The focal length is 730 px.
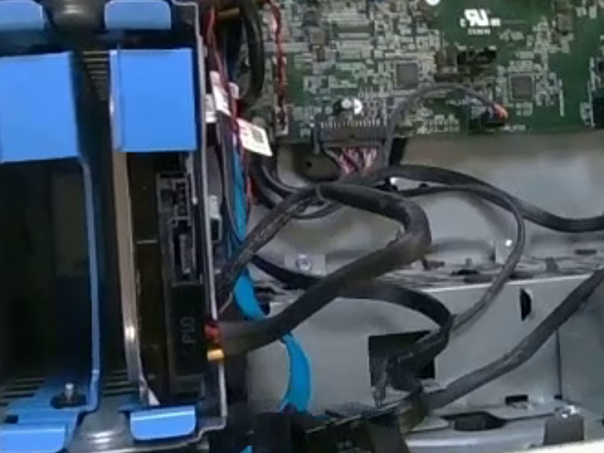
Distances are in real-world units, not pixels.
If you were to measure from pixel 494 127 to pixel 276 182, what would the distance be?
0.363 feet

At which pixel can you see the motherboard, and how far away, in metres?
(507, 11), 0.357 metres

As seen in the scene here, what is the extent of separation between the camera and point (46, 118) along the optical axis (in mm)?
177

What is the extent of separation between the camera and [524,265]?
33.8cm

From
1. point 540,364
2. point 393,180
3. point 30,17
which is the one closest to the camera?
point 30,17

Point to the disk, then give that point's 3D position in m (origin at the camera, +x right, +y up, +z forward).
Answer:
(178, 232), at (-0.032, -0.001, 0.189)

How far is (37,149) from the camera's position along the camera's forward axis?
176mm

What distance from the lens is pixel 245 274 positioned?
0.240m

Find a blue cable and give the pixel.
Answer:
(296, 373)

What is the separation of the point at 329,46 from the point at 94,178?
0.166 meters

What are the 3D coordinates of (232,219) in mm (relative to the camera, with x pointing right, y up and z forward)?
(-24, 3, 249)

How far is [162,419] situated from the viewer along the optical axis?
178mm

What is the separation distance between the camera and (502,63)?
0.357 m

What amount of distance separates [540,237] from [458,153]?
0.057 meters

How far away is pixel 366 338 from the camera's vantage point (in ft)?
0.841

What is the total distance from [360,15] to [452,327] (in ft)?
0.522

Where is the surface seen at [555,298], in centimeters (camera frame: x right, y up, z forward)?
(9.3, -2.6, 27.1)

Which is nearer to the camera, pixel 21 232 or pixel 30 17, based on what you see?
pixel 30 17

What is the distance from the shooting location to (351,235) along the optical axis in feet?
1.145

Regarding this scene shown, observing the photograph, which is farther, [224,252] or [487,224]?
[487,224]
